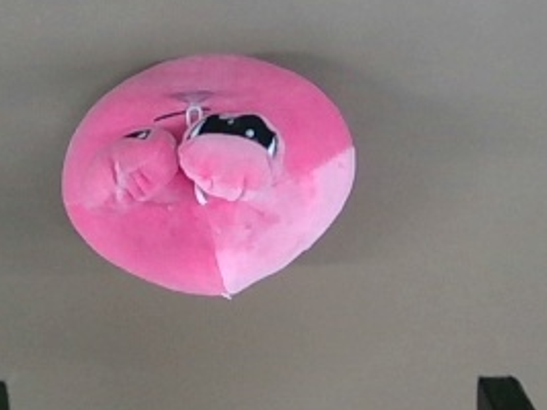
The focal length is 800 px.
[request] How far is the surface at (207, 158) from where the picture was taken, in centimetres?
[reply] about 41.9 centimetres
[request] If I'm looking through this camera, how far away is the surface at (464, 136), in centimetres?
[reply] about 58.2 centimetres
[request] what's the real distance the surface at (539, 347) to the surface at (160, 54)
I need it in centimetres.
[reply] about 37.0 centimetres
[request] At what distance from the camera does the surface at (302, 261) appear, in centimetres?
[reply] about 62.1 centimetres
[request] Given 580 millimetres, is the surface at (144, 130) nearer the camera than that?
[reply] yes
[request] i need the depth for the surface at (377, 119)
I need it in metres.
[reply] about 0.582 metres
